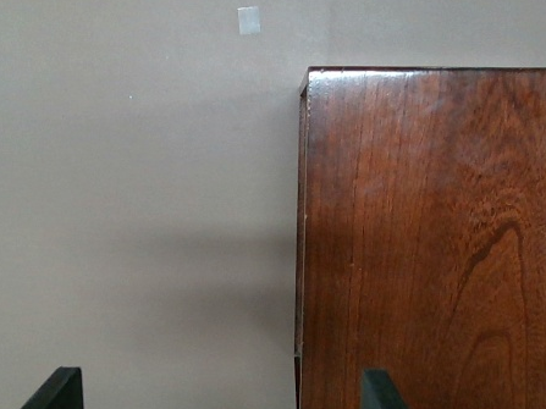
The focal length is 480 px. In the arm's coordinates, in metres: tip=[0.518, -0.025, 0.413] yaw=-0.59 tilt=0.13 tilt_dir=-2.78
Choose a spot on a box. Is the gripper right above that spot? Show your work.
Box: at (465, 272)
Going straight down, the gripper lands at: (267, 188)
Offset right in the picture: about 0.163 m
Offset up in the picture: about -0.034 m
Picture right, in the arm's axes = (cos(yaw), sin(yaw)) = (cos(-0.59), sin(-0.59)) = (0.831, -0.556)
Picture up, in the arm's axes = (-sin(yaw), cos(yaw)) = (0.556, 0.831)
Move = offset right * picture right + offset up * picture up = 0.163 * (0.831, -0.556) + (-0.034) * (0.556, 0.831) = (0.117, -0.119) m
Target = tip + move = (0.518, -0.025) + (0.117, -0.119) = (0.635, -0.144) m
Length of the move = sqrt(0.117^2 + (-0.119)^2) = 0.167 m
Lined up (within 0.02 m)? 0.167 >= 0.02, so no
